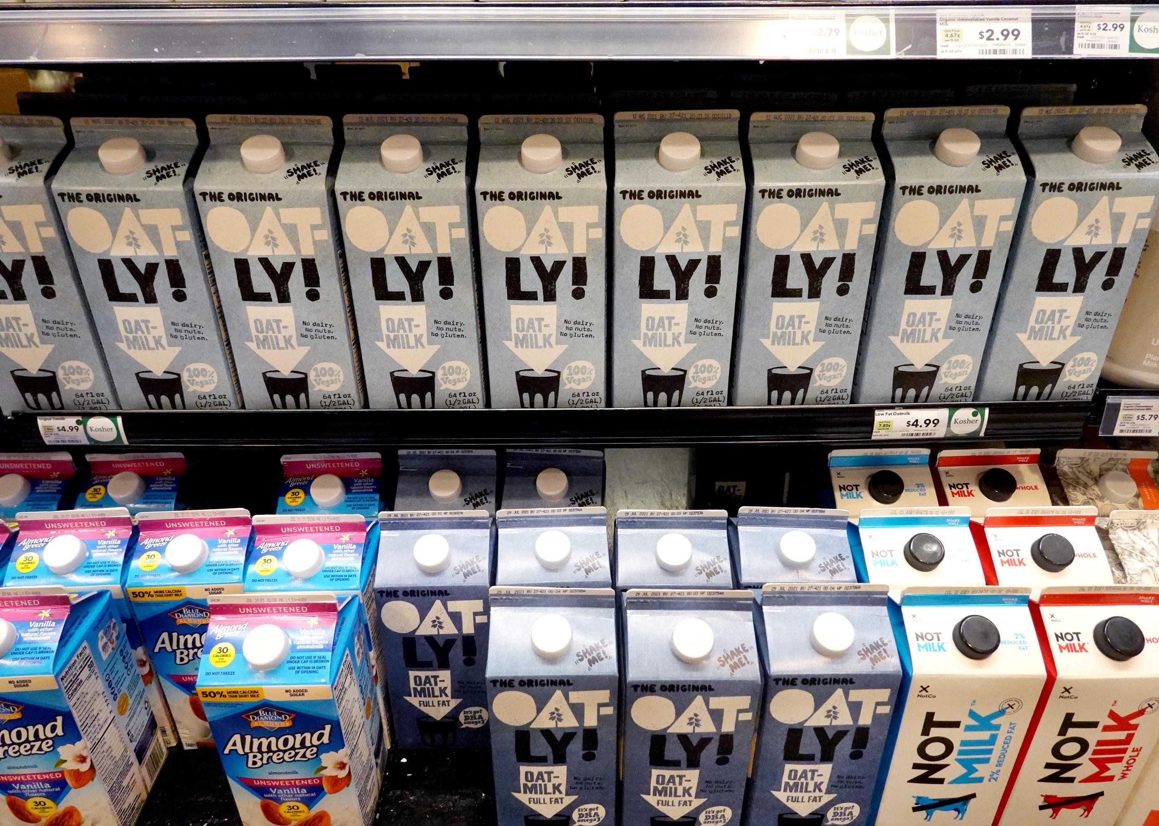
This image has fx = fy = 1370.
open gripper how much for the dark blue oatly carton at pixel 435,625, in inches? The dark blue oatly carton at pixel 435,625: about 3.7 in.
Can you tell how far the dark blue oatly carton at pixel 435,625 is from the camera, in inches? Close to 47.3 in.
